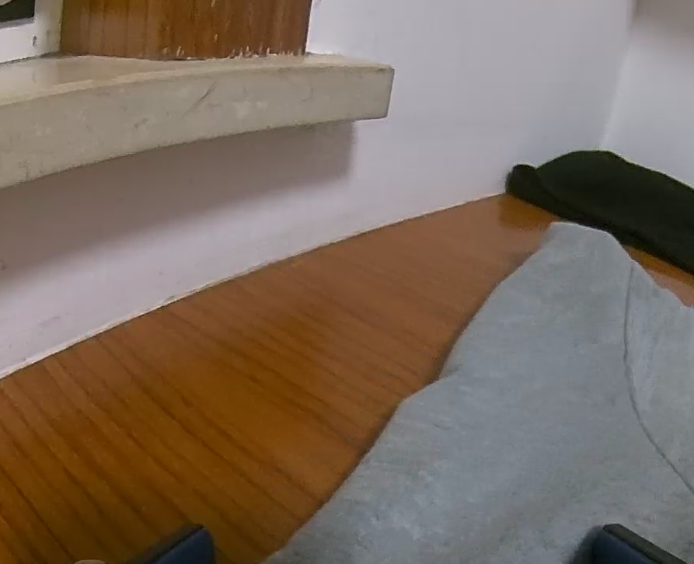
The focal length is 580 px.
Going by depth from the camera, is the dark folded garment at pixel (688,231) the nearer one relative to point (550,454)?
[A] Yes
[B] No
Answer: B
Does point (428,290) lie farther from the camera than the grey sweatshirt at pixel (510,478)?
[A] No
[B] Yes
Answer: B
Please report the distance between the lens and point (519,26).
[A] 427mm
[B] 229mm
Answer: A
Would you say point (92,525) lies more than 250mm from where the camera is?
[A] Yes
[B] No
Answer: B
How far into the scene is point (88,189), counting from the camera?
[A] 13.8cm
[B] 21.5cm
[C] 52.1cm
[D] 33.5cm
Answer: B
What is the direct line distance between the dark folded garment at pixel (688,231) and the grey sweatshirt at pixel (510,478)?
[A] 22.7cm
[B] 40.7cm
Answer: B
